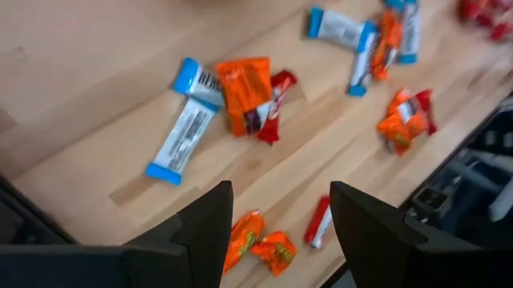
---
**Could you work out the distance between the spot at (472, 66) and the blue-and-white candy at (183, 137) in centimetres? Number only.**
54.9

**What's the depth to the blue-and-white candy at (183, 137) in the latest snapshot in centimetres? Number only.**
25.5

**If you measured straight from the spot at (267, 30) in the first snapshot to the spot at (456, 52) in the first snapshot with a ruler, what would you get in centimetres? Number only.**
38.1

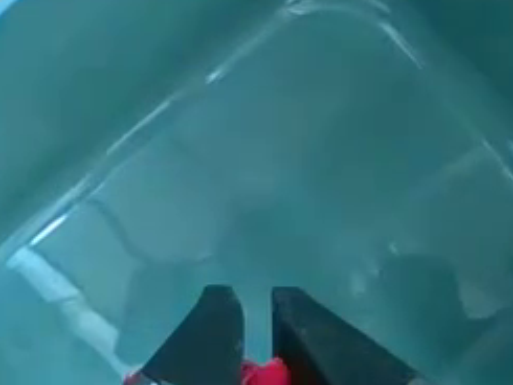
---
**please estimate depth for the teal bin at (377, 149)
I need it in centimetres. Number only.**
19.4

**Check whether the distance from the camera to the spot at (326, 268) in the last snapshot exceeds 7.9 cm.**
Yes.

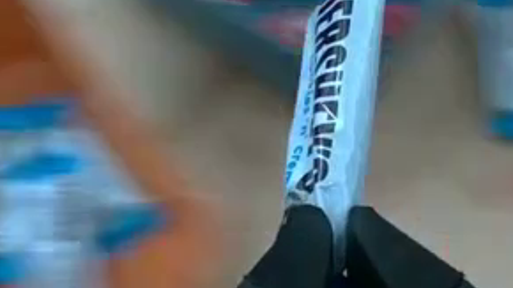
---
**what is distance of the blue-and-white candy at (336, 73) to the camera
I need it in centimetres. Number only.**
11.1

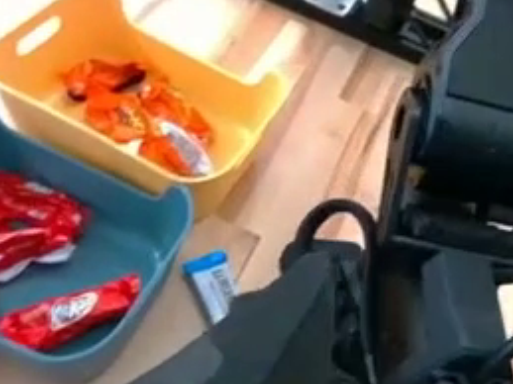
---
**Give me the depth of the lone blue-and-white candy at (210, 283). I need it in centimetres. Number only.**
48.8

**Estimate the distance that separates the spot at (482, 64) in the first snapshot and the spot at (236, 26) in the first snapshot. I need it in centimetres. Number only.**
51.6

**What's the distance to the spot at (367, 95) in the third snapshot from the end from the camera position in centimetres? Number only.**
19.5

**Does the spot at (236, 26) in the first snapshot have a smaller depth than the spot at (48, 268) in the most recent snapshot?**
Yes.

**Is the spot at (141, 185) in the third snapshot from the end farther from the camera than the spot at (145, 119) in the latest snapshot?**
No.

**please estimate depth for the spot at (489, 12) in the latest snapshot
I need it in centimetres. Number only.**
27.3

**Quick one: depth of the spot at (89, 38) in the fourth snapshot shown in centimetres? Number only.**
58.4

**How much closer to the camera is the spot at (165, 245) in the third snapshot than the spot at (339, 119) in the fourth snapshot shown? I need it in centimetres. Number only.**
34.2

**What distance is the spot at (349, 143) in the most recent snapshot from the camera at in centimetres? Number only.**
60.8

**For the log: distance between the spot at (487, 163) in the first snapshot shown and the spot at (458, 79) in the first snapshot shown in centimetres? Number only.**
108.2

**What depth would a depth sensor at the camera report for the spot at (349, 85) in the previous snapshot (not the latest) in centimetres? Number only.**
11.0

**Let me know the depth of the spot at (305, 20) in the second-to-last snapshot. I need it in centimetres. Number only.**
33.3

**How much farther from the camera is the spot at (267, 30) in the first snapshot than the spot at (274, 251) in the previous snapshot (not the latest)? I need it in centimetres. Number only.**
19.2

